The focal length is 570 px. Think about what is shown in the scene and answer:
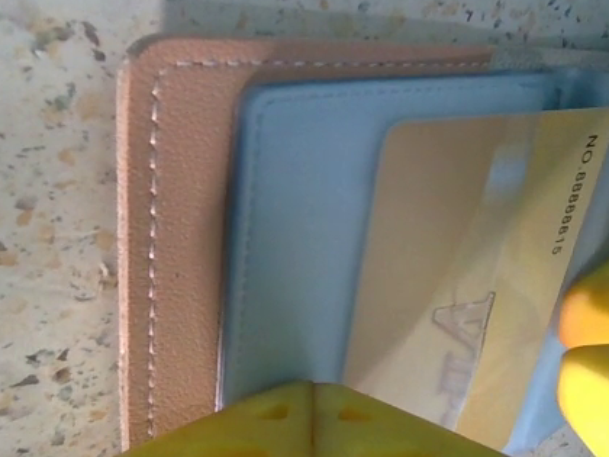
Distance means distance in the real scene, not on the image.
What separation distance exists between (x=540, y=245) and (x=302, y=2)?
0.070 meters

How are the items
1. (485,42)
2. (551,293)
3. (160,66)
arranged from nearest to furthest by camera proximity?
(160,66), (485,42), (551,293)

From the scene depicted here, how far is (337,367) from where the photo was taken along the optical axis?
95mm

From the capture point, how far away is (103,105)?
6.4 centimetres

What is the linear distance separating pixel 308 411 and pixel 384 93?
0.045 metres

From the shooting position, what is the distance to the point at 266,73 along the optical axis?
0.068m

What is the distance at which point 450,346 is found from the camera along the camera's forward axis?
0.110 metres

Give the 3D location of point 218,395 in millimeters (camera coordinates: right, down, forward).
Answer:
(-13, 25, 85)

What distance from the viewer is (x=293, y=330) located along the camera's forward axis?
0.281ft

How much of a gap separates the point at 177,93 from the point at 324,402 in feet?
0.155

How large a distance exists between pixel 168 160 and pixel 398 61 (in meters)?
0.035

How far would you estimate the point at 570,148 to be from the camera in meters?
0.103

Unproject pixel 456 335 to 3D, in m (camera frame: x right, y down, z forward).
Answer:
(0.029, 0.021, 0.109)

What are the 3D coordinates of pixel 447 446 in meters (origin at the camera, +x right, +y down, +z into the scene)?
(0.018, 0.027, 0.070)

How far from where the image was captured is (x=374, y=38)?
81mm

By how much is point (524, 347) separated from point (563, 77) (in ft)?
0.196

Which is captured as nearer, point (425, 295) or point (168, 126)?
point (168, 126)

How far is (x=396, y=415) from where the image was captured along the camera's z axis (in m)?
0.078

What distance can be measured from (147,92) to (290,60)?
18 millimetres

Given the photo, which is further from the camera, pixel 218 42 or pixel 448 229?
pixel 448 229

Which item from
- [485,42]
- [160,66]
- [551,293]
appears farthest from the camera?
[551,293]

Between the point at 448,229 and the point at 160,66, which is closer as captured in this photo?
the point at 160,66

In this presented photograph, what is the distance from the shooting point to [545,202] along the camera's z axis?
0.106 m
